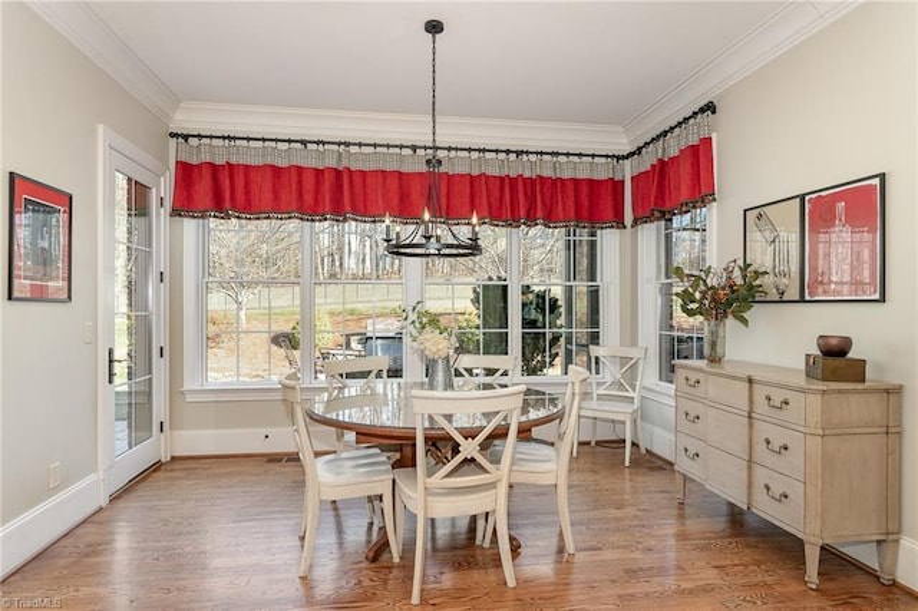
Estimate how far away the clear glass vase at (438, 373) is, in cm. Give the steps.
Edges: (440, 357), (440, 390)
True span ≈ 19.3 cm
Apparent span = 390 - 357 = 33 px
Focal length ≈ 550 px
Distance from the camera = focal length × true span / apparent span = 550 × 19.3 / 33 = 321.7 cm
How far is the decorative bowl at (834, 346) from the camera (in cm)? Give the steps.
Edges: (816, 345), (852, 346)
True span ≈ 16.8 cm
Apparent span = √((852 - 816)² + (346 - 345)²) = 36 px
Distance from the camera = focal length × true span / apparent span = 550 × 16.8 / 36 = 256.7 cm
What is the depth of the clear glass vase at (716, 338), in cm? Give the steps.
Edges: (715, 319), (715, 363)
True span ≈ 27.0 cm
Apparent span = 363 - 319 = 44 px
Distance from the camera = focal length × true span / apparent span = 550 × 27.0 / 44 = 337.5 cm
